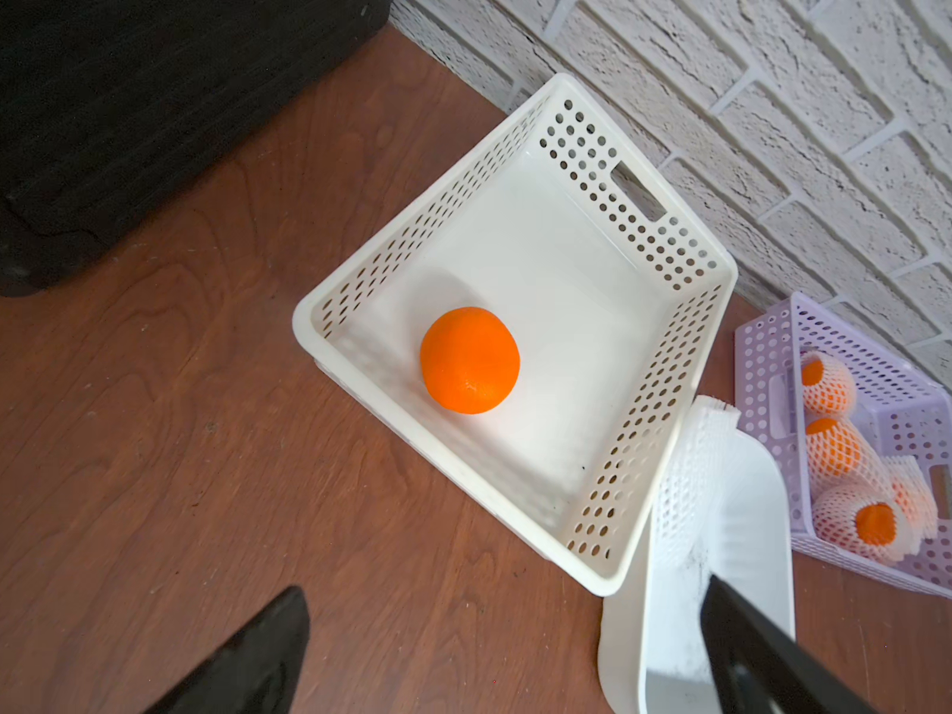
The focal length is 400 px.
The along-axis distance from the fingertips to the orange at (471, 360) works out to 0.198m.
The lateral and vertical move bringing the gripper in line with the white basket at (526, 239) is 0.019m to the right and 0.013m up.
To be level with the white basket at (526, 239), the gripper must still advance 0.360m.
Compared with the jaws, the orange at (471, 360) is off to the left.
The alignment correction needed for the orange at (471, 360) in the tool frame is 0.027m to the left and 0.038m down.
